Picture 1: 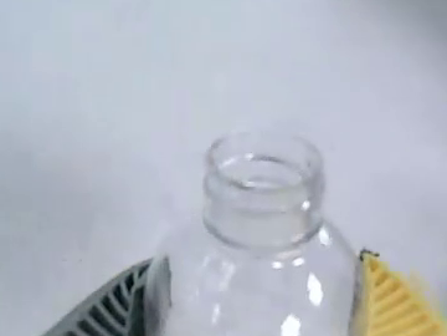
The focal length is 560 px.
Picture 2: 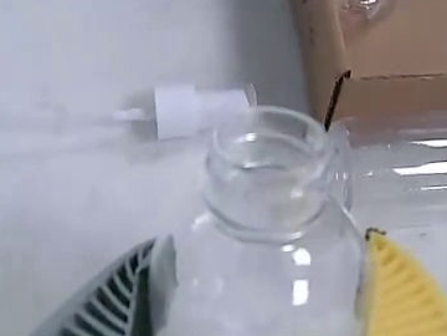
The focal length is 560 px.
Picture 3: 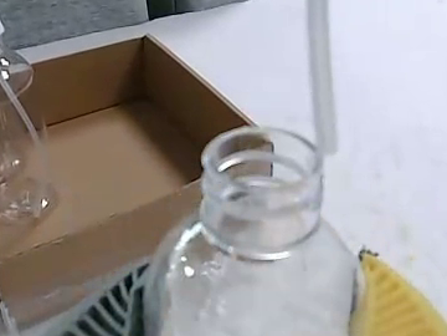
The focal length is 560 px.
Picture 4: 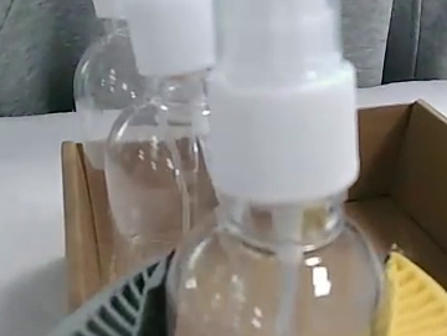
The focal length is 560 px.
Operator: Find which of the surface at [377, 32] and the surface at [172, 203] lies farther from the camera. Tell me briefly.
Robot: The surface at [377, 32], it's more distant.
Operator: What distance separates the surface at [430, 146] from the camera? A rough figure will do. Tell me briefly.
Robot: 232 mm.
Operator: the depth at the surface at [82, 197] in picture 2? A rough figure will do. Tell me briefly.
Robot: 230 mm from the camera.
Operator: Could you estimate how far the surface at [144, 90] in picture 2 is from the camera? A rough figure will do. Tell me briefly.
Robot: Approximately 256 mm.
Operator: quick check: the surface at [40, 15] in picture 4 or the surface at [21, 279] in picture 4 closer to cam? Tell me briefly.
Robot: Looks like the surface at [21, 279] in picture 4.
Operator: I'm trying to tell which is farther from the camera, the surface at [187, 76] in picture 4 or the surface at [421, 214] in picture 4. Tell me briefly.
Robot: That would be the surface at [421, 214] in picture 4.
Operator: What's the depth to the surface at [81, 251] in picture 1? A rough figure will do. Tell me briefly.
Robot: The depth is 259 mm.
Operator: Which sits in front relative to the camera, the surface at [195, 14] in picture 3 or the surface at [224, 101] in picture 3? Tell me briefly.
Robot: The surface at [224, 101] in picture 3 is in front.
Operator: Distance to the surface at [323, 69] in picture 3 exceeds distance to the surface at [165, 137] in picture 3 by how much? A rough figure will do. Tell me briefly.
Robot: Something like 65 mm.
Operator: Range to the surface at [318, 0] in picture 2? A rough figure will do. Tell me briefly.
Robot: Maybe 221 mm.
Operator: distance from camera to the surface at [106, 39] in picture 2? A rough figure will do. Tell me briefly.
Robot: Depth: 269 mm.
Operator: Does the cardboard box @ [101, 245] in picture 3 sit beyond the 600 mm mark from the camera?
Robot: no
